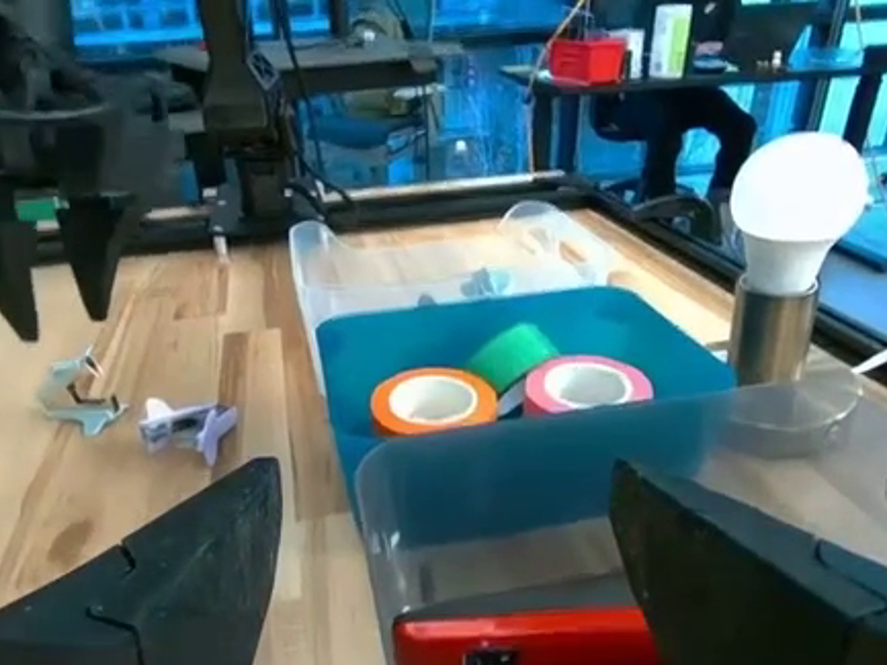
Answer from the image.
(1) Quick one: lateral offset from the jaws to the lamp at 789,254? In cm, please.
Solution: 18.4 cm right
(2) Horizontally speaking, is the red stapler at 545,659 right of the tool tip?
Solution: yes
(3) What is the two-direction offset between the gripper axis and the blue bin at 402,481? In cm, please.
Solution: 0.8 cm left and 7.5 cm down
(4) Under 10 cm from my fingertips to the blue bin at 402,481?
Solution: no
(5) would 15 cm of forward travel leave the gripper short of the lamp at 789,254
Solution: yes
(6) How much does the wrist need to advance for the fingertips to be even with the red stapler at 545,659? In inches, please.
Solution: ~2.7 in
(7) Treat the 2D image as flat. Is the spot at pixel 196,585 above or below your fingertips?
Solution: below
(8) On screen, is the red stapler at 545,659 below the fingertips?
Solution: yes
